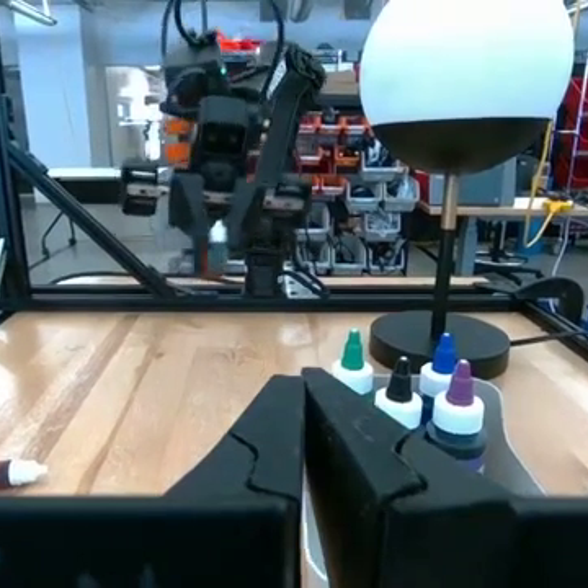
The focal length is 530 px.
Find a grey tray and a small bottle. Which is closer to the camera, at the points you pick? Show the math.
Grey tray: pixel (498, 448), depth ≈ 34.1 cm
Small bottle: pixel (454, 433), depth ≈ 30.0 cm
Depths: 30.0 < 34.1
Answer: small bottle
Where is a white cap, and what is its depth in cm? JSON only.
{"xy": [26, 471], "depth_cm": 38.4}
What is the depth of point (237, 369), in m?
0.570
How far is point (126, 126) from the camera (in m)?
4.742
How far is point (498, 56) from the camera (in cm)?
45.0
